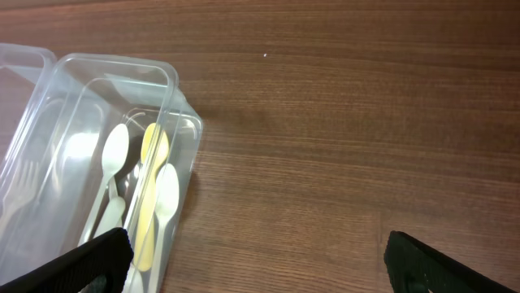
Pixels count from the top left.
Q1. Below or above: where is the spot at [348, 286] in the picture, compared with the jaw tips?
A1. Below.

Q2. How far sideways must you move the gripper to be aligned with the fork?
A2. 227 millimeters to the left.

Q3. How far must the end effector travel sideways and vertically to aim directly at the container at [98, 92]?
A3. 180 millimeters to the left, then 3 millimeters up.

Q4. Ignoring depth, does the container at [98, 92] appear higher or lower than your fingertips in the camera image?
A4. Higher.

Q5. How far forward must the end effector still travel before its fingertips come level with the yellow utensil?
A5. 125 millimeters.

